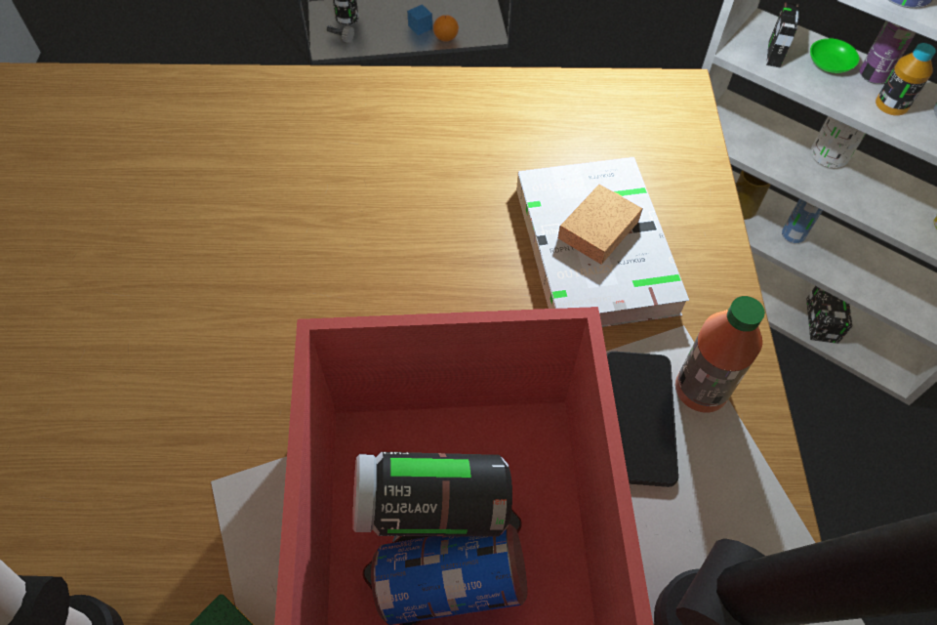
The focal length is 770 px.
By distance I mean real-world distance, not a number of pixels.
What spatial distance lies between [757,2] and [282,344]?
1.201 metres

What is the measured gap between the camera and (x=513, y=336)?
684 mm

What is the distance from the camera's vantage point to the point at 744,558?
0.595 metres

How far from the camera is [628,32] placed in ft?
8.067

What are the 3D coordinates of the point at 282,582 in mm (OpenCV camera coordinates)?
(-131, 190, 544)

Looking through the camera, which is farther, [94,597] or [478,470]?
[94,597]

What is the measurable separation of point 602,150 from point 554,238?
0.188 m

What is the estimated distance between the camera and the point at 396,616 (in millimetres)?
637

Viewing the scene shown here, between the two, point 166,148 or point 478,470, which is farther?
point 166,148

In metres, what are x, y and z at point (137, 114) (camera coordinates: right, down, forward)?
(-0.442, -0.264, 1.030)

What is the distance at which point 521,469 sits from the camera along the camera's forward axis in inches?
30.14

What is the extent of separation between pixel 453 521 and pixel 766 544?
327 mm

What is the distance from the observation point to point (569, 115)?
3.402 feet

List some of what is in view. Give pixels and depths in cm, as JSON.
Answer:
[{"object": "jar", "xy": [431, 494], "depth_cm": 59.5}, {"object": "bottle", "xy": [721, 355], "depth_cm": 71.4}]

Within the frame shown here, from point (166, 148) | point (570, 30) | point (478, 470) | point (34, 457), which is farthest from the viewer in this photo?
point (570, 30)

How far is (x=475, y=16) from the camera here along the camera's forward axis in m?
2.472

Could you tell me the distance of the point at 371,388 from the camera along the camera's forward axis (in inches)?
29.64

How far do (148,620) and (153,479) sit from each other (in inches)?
5.28
